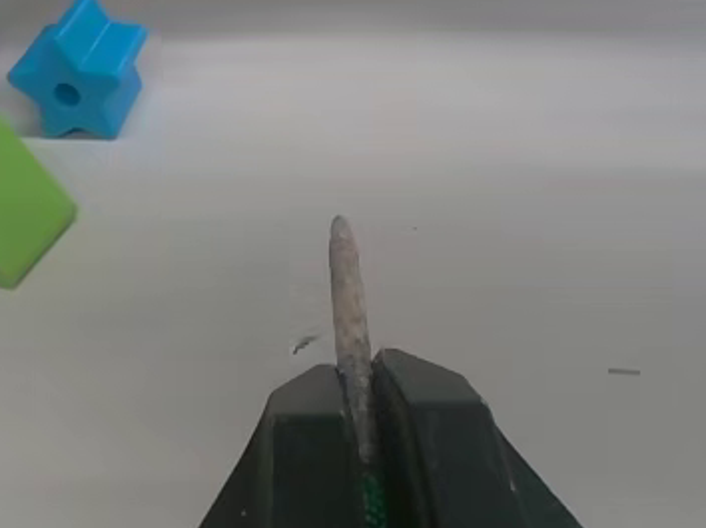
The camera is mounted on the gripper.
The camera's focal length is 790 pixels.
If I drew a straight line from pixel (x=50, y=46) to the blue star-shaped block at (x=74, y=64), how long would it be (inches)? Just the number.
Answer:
0.3
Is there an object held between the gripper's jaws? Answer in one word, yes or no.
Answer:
Yes
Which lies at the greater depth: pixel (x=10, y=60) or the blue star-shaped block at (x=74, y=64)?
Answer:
pixel (x=10, y=60)
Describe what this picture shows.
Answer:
A dark gripper points a thin, worn-looking stick over a pale surface with a few dark marks, with a star-shaped block and part of another object at the upper left.
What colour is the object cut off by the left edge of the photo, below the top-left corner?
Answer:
It is bright green.
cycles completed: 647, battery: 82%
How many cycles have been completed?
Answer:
647 cycles have been completed.
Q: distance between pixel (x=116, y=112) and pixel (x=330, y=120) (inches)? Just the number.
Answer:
2.4
